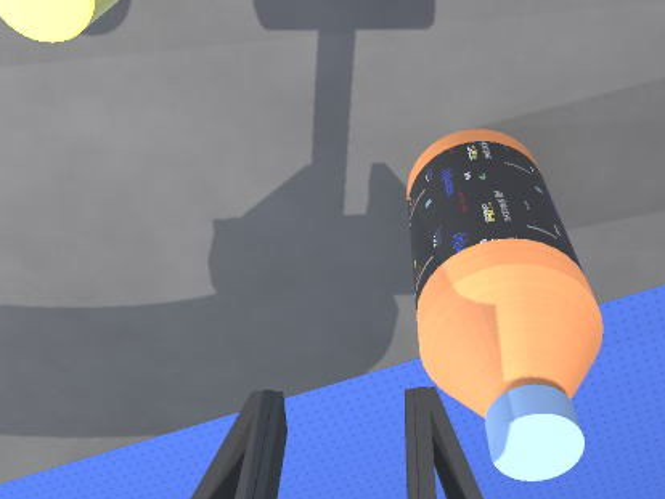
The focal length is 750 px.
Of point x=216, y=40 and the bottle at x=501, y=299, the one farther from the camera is point x=216, y=40.
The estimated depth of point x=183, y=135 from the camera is 37.8 cm.
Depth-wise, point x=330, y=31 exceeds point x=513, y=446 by 10.9 cm.
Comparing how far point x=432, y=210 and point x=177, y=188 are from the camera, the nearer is point x=432, y=210.
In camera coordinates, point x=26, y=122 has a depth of 37.9 cm.
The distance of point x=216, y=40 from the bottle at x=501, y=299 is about 18.5 cm.
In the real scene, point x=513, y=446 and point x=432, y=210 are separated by 11.8 cm, point to point.
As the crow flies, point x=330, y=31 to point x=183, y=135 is 9.1 cm.
